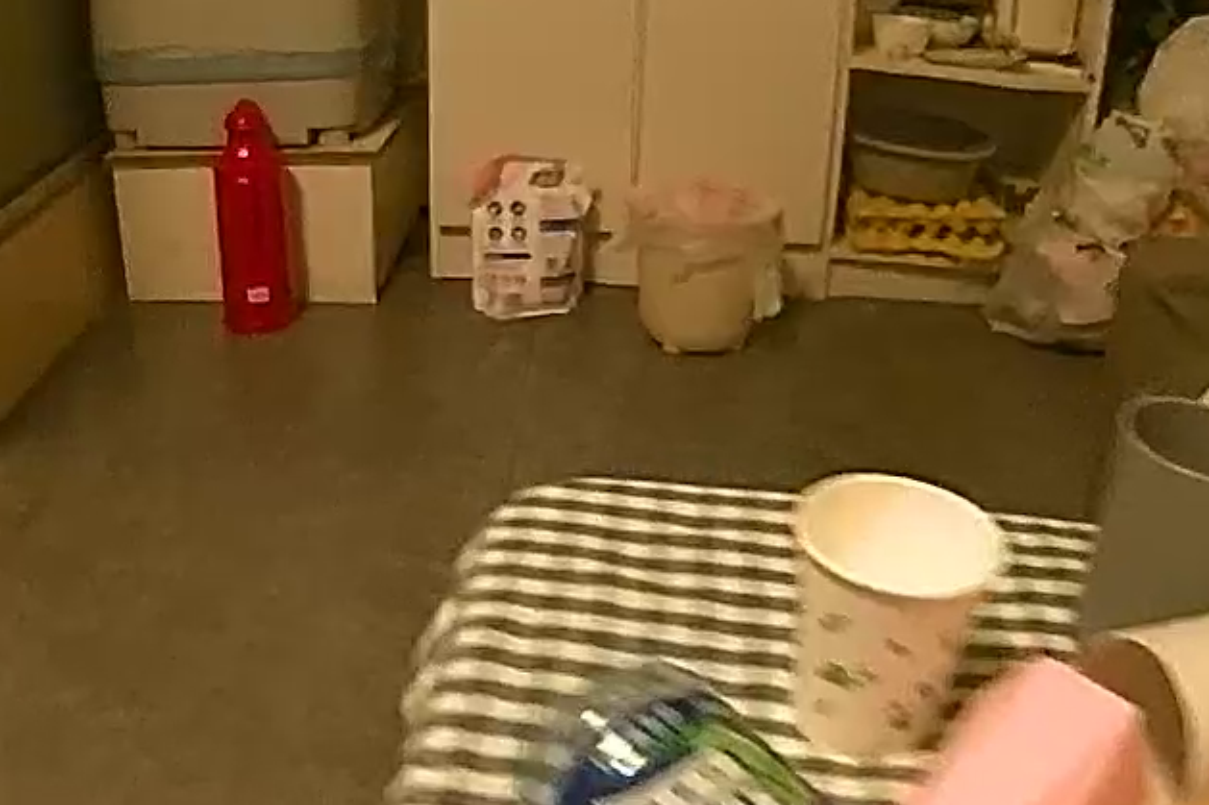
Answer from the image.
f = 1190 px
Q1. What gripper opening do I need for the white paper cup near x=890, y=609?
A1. 2.3 inches.

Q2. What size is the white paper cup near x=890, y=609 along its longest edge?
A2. 3.9 inches.

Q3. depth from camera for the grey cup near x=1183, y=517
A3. 14.9 inches.

